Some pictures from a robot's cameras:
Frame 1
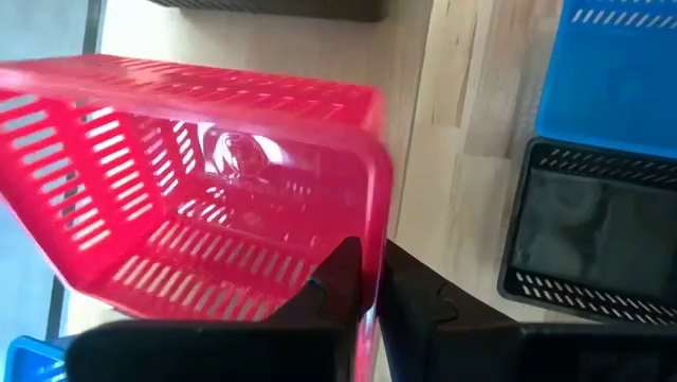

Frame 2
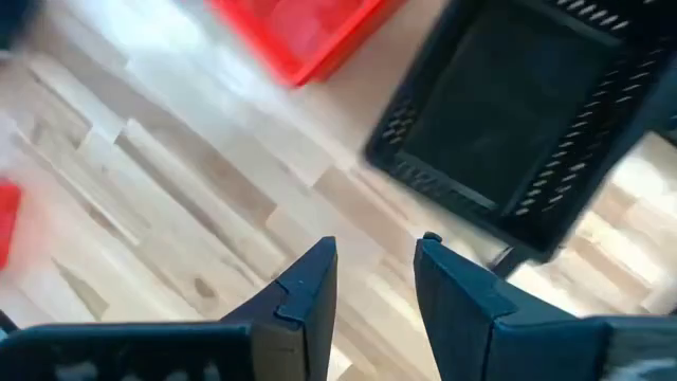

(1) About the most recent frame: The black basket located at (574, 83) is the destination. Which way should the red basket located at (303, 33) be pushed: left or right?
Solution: right
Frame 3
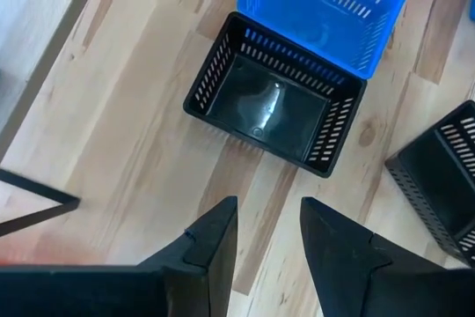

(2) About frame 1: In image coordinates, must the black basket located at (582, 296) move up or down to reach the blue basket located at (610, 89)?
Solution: up
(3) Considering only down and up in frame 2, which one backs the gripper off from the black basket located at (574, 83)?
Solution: down
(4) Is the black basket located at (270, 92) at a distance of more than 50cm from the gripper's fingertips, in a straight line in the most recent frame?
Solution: no
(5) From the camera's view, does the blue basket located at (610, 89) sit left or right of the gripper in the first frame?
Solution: right
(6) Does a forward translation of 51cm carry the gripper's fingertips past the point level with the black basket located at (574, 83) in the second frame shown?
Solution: yes
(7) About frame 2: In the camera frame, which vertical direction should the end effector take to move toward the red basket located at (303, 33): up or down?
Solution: up
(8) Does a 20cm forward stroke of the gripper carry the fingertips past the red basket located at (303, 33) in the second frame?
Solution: no
